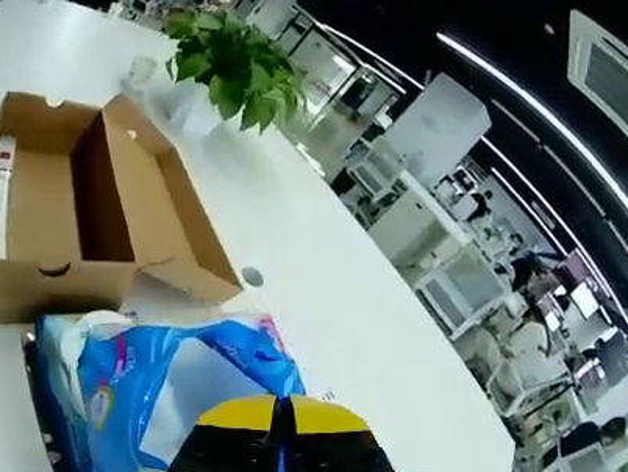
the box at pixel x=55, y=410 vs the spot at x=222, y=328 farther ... the box at pixel x=55, y=410
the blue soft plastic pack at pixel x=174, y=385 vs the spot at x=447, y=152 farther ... the spot at x=447, y=152
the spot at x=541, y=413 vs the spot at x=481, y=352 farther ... the spot at x=541, y=413
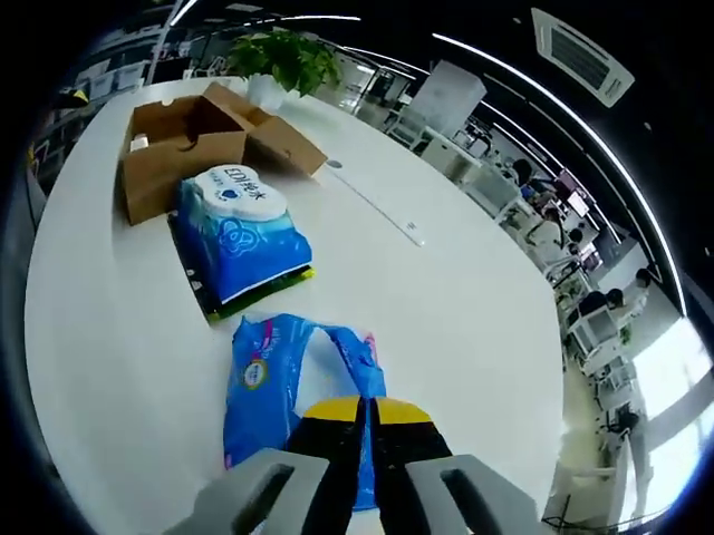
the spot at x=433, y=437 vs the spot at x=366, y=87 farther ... the spot at x=366, y=87
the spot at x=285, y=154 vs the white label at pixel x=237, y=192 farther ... the spot at x=285, y=154
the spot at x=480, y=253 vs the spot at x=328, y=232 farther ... the spot at x=480, y=253
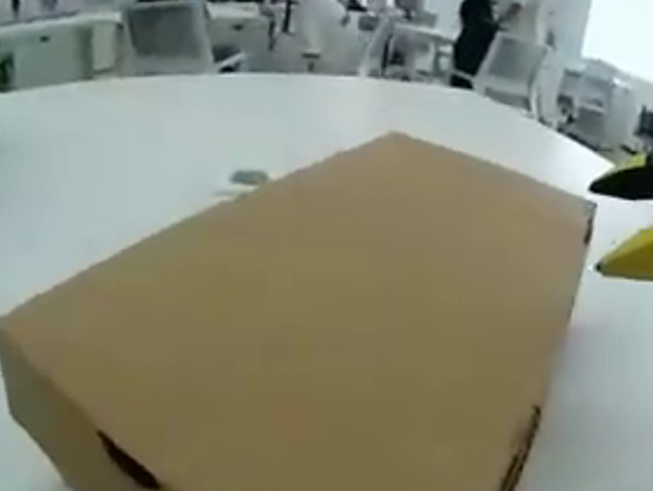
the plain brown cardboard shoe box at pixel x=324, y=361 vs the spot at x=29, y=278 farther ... the spot at x=29, y=278
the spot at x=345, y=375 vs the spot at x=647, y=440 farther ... the spot at x=647, y=440
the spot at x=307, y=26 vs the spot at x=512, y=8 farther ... the spot at x=512, y=8
